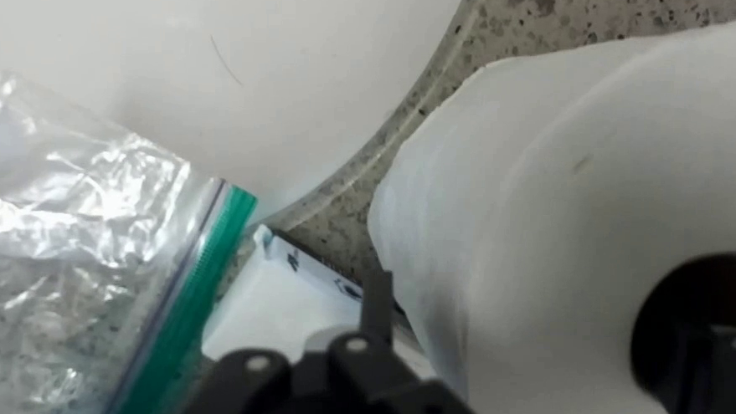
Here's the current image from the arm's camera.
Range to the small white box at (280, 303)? 206 millimetres.
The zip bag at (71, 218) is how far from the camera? 234 millimetres.
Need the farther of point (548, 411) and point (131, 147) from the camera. Point (131, 147).
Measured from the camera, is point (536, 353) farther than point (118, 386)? No.
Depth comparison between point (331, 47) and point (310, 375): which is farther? Point (331, 47).
